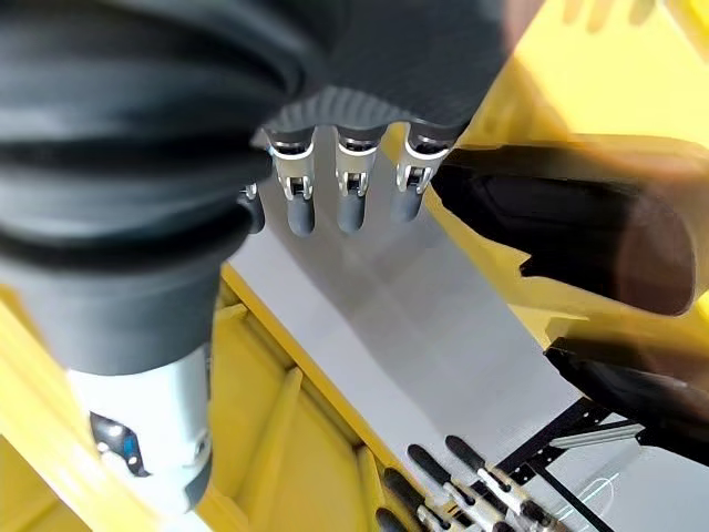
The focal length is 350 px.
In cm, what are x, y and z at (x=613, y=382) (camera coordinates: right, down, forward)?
(38.3, 13.8, 48.8)

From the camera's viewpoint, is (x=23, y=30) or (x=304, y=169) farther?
(x=304, y=169)

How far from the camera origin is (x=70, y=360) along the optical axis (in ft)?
0.205

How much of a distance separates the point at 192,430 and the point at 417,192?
0.128 meters

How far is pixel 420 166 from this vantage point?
141mm

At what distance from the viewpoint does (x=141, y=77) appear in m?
0.041

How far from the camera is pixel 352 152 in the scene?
5.58 inches

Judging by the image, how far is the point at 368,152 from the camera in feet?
0.472

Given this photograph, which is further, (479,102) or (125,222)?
(479,102)

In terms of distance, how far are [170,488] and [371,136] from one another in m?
0.125

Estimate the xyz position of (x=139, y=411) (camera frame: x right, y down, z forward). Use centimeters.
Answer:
(-4.0, 2.5, 7.0)

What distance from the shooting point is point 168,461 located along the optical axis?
7.7 cm

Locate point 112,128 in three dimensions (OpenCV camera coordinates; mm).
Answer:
(-28, -19, 43)

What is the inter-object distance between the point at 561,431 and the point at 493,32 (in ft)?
2.595

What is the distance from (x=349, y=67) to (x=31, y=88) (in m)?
0.048

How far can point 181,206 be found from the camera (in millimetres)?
53

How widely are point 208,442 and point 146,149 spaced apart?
0.219ft

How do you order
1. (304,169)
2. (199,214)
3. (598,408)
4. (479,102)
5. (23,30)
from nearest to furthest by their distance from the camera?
(23,30) → (199,214) → (479,102) → (304,169) → (598,408)

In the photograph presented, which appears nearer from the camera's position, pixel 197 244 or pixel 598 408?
pixel 197 244

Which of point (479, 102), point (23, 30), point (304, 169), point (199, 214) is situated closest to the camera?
point (23, 30)

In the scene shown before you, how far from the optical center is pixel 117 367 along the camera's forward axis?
6.4cm

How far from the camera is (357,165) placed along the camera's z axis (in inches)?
5.90

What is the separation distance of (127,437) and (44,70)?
65mm
